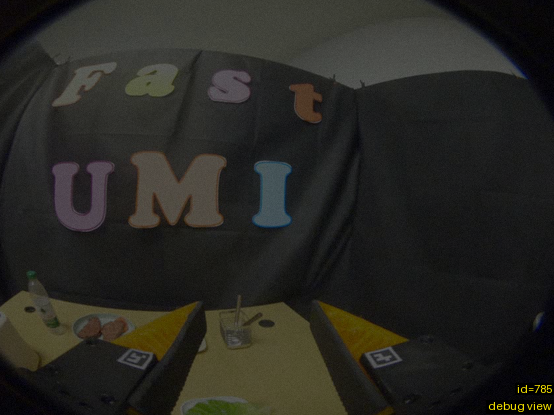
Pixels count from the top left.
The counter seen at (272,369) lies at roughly 14.9 in from the camera.
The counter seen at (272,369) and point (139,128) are 39.9 in apart.
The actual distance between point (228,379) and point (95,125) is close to 42.4 in.
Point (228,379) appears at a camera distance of 12.8 in.
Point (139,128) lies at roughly 26.4 in from the camera.
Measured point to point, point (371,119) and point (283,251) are 36.3 in apart.
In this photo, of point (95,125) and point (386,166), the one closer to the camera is point (95,125).
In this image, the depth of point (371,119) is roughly 40.3 in.
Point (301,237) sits 36.4 in from the camera.
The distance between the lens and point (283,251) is 35.2 in.
